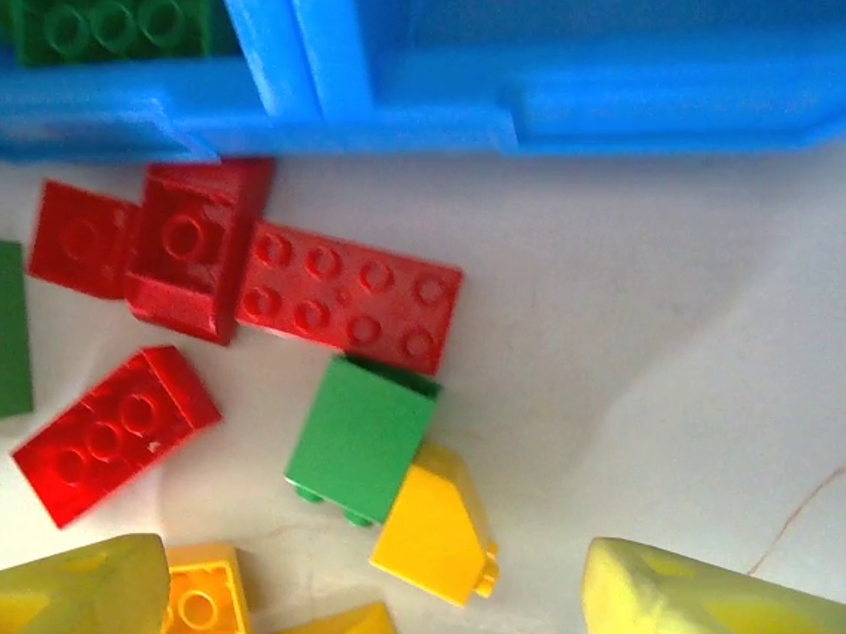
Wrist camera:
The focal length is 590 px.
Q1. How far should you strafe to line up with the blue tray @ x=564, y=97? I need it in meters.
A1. From here, 0.039 meters to the right.

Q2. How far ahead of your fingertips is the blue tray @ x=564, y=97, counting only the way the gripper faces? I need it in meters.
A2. 0.064 meters more.

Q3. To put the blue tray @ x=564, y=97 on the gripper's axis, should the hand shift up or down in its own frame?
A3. Move the gripper up.

